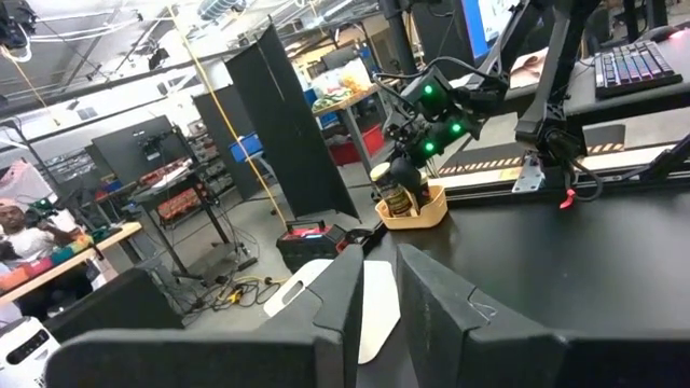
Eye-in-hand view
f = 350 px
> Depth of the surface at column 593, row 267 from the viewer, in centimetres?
47.7 cm.
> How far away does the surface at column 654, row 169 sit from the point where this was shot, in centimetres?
56.0 cm.
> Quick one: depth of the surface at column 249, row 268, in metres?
3.162 m.
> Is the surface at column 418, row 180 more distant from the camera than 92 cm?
Nope.
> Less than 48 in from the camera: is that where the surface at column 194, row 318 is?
Nope.
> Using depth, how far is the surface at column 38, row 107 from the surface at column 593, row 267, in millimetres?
5845 mm.
